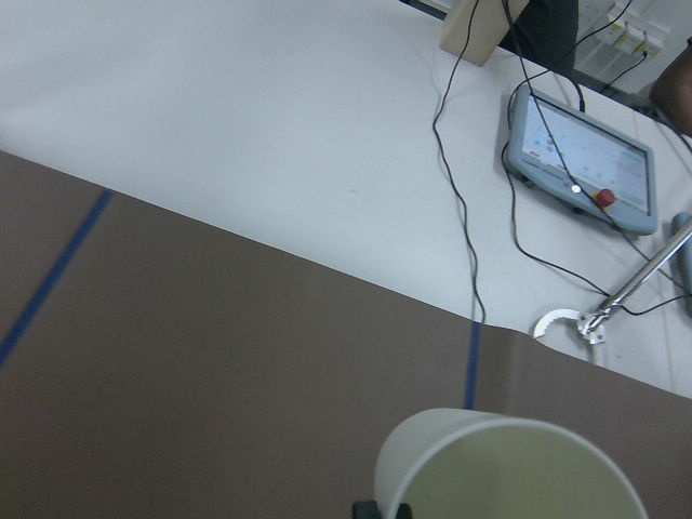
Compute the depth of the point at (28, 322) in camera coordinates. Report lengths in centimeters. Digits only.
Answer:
39.6
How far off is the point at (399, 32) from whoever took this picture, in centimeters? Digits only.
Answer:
91.9
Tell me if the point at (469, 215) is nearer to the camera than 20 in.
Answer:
no
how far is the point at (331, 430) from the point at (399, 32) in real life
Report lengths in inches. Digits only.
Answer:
29.6
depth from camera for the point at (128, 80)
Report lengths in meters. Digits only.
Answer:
0.664
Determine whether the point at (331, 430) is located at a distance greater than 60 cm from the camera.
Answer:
no
